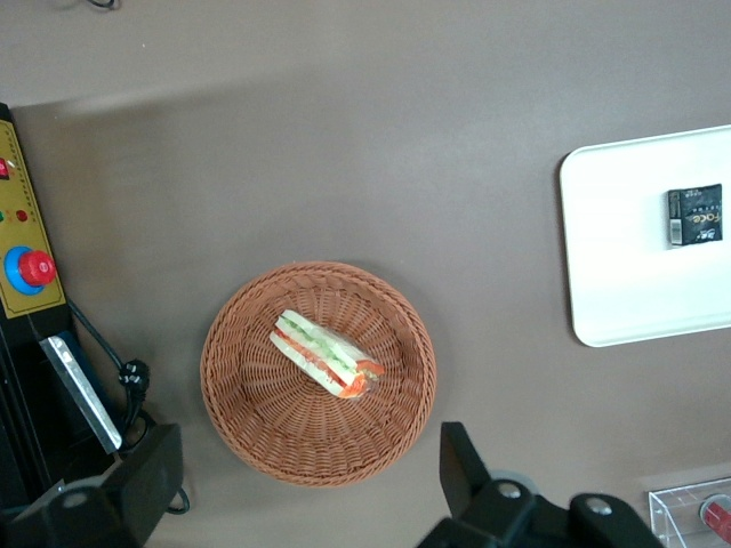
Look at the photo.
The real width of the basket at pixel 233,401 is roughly 29 centimetres.
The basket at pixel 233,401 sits 58 centimetres from the camera.
